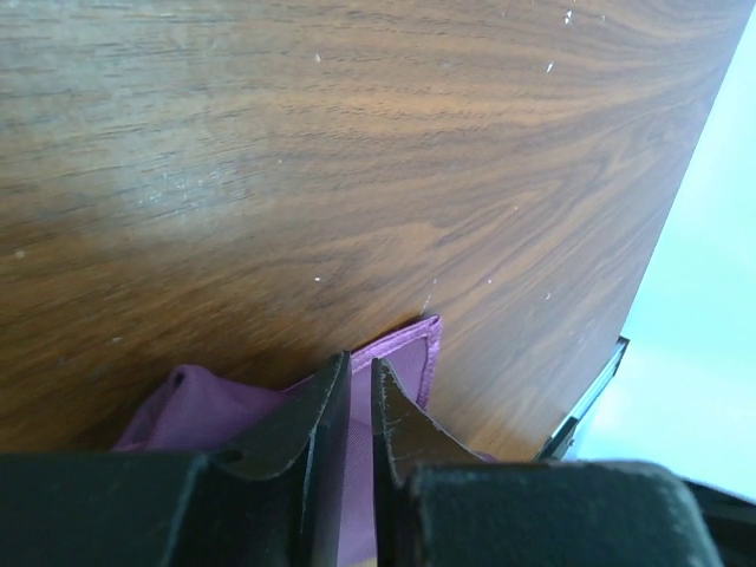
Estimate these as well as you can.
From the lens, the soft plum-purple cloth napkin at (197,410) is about 0.10 meters away.
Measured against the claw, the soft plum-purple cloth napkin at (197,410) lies left.
